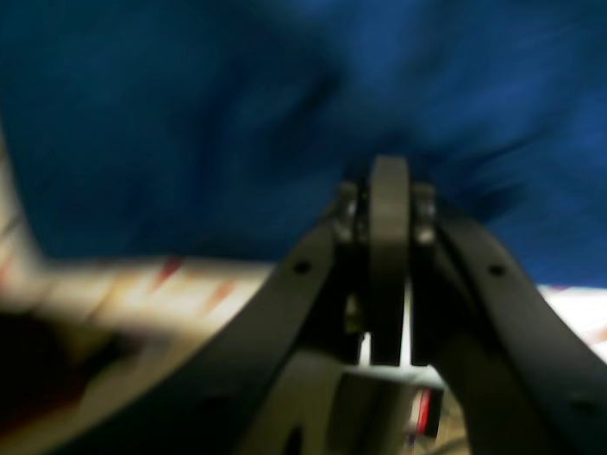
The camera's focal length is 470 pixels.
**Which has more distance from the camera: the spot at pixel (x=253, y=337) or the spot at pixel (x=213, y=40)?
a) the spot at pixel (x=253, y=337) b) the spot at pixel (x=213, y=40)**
b

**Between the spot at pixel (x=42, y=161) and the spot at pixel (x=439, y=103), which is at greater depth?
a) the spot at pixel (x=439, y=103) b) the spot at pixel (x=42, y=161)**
b

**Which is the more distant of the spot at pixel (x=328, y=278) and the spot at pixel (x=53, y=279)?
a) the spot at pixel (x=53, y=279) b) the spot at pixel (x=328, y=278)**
a

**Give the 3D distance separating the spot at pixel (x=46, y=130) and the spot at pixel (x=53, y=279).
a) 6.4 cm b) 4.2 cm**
a

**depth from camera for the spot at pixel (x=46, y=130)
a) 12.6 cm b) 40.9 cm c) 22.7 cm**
c

